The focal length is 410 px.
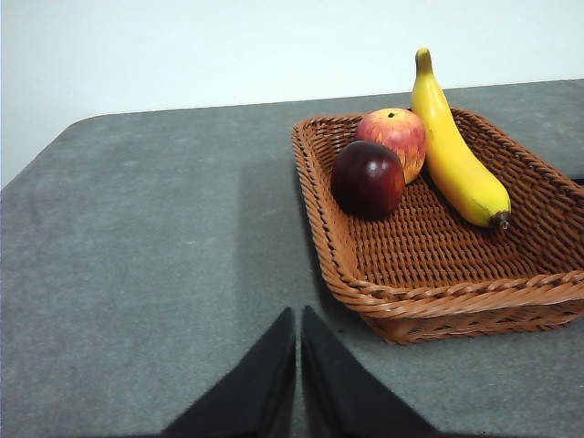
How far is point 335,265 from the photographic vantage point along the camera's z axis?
228 millimetres

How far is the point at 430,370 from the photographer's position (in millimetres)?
243

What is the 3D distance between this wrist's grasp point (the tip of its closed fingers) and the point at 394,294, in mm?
98

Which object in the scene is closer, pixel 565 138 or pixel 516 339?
pixel 516 339

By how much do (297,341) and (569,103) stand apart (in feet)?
1.988

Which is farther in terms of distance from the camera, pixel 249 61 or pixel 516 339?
pixel 249 61

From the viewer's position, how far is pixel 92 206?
417mm

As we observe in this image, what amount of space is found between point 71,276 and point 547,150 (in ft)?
1.684

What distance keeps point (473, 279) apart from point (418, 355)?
78 mm

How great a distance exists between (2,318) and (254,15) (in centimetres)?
51.1

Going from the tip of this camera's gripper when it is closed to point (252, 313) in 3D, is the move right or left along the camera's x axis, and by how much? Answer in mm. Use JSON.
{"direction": "left", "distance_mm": 33}

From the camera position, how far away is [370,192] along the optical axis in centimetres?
33.7

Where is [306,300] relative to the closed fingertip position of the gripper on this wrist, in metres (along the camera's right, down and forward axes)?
(0.004, 0.028, 0.171)

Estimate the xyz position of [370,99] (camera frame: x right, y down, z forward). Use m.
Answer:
(0.120, -0.200, 0.688)

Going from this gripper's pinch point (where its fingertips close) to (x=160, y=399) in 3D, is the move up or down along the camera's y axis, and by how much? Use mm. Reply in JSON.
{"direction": "down", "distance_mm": 71}

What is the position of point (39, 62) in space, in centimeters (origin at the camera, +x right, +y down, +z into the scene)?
(-38.1, -23.1, 61.1)

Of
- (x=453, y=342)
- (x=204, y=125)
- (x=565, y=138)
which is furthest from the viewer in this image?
(x=204, y=125)

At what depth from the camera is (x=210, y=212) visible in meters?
0.401

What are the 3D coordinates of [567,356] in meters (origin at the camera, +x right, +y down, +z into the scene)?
(0.160, 0.082, 0.248)

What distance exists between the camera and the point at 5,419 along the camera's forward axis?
22.5 cm

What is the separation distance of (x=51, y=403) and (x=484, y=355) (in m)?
0.252

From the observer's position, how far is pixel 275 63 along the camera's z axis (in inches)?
25.74

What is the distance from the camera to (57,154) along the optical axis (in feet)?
1.764

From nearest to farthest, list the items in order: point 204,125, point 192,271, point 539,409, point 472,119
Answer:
point 539,409 → point 192,271 → point 472,119 → point 204,125

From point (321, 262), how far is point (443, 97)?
0.843ft

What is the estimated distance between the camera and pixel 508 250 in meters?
0.320
